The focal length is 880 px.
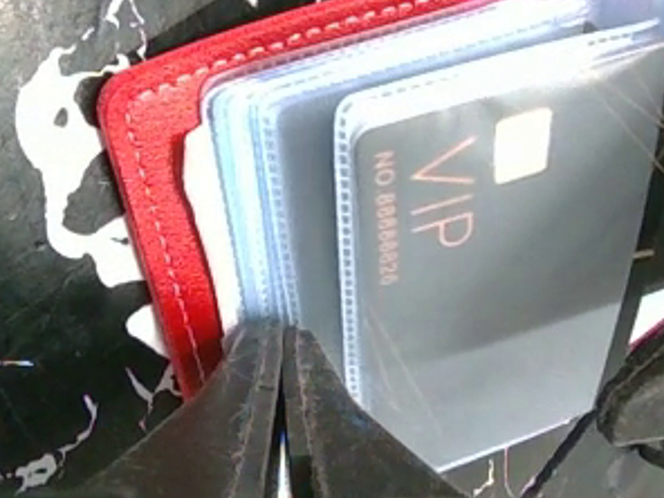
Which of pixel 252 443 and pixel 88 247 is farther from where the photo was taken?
pixel 88 247

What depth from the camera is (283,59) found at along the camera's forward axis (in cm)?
12.3

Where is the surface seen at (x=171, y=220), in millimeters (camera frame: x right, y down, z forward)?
(-23, -4, 125)

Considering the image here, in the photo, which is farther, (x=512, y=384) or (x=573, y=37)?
(x=512, y=384)

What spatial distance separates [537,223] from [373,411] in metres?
0.04

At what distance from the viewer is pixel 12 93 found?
0.10 meters

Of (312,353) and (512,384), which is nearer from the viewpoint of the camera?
(312,353)

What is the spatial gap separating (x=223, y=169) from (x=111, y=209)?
0.02 metres

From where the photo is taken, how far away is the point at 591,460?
13.42 inches

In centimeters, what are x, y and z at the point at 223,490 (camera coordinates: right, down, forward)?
(-1.0, 2.1, 7.8)

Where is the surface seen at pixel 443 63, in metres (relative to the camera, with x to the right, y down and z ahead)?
(0.016, -0.026, 0.126)

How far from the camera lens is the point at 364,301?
0.460ft

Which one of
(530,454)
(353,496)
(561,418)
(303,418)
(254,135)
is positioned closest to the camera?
(353,496)

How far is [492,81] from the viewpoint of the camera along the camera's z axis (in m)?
0.12

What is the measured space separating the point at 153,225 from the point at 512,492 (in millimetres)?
190

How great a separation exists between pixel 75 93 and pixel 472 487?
0.18 metres

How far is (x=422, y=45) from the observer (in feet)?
0.41

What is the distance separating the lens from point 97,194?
120 mm

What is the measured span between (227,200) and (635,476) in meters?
0.32

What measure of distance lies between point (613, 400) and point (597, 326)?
0.03m

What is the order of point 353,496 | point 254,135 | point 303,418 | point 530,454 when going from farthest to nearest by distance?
point 530,454
point 254,135
point 303,418
point 353,496

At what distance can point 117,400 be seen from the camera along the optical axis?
5.29 inches

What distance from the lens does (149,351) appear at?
13.6 centimetres
